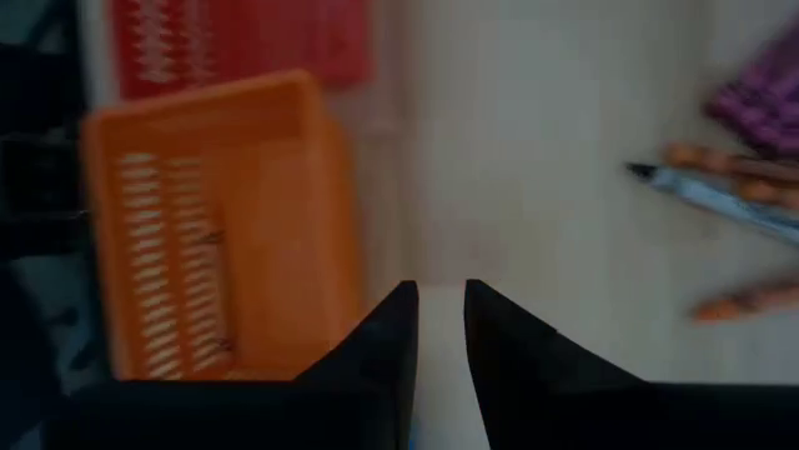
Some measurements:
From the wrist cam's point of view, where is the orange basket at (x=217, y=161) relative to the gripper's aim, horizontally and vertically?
left: 112 millimeters, up: 11 millimeters
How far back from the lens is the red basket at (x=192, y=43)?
206 millimeters
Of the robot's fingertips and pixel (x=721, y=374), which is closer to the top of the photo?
the robot's fingertips
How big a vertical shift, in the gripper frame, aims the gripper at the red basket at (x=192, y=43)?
up: 71 millimeters
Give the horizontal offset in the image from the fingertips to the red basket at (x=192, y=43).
left: 117 millimeters
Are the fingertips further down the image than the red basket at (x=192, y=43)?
yes
